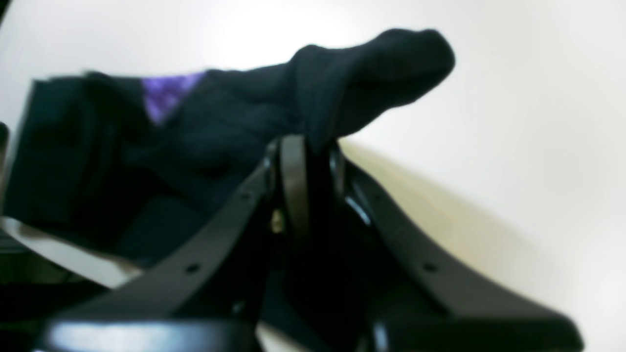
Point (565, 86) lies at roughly 19 centimetres from the camera.
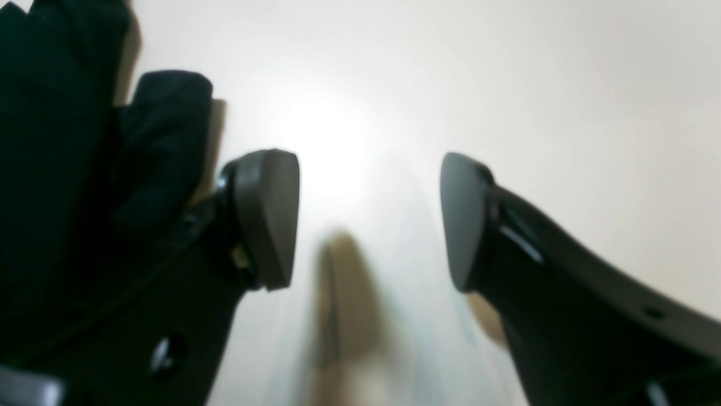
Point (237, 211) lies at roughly 8 centimetres from the camera.
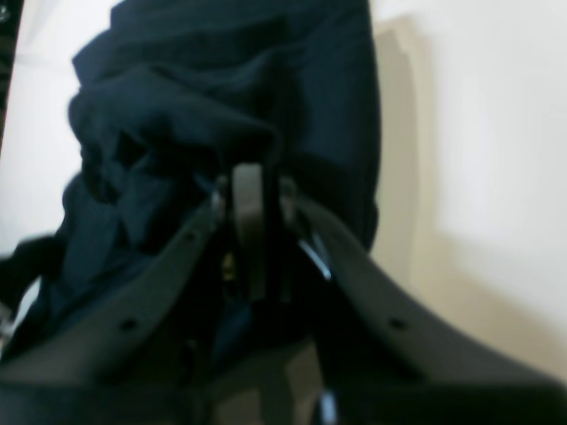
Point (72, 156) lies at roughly 37 centimetres from the camera.
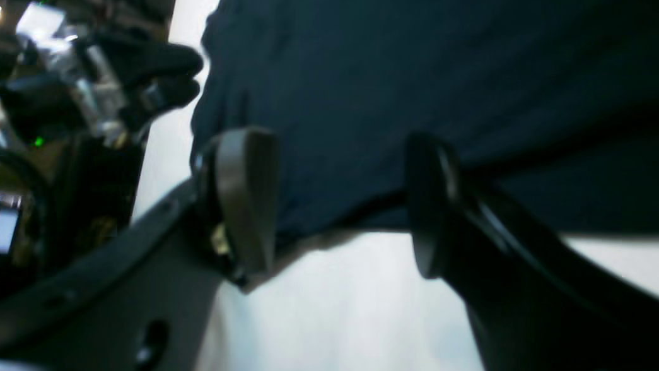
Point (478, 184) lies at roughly 8 centimetres from the camera.
